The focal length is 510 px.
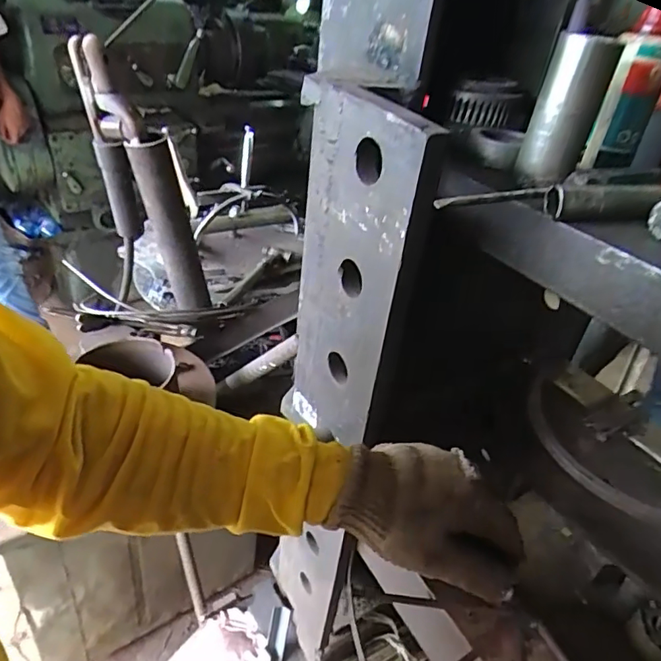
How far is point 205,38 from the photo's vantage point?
1.95 meters

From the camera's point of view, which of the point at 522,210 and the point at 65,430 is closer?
the point at 65,430

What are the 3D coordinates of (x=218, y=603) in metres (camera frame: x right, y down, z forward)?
(-0.226, 0.552, 1.032)

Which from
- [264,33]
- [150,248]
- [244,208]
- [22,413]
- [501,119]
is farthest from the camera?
[264,33]

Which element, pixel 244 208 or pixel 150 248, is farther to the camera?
pixel 244 208

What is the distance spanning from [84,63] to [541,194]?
19.21 inches

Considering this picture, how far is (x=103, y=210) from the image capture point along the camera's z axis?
1949 millimetres

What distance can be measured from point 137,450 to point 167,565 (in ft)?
2.99

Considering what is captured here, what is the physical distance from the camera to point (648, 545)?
533 mm

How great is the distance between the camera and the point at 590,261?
0.32m

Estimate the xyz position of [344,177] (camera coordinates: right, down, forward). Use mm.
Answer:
(11, -115, 382)

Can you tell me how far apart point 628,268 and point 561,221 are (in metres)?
0.05

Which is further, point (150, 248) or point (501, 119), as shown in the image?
point (150, 248)

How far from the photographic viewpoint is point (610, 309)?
12.36 inches

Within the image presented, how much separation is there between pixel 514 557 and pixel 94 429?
303mm

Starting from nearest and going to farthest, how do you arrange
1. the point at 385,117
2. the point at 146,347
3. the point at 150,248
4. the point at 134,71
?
the point at 385,117
the point at 146,347
the point at 150,248
the point at 134,71

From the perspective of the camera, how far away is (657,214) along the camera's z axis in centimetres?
32.0

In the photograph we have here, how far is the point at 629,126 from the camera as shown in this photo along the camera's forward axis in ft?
1.28

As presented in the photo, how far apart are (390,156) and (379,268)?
0.258 ft

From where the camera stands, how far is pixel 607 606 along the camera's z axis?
131.6cm

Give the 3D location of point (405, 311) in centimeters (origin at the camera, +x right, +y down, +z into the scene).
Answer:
(7.8, -2.0, 53.0)

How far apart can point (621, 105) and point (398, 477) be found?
1.060 feet

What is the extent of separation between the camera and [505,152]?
41.1 centimetres
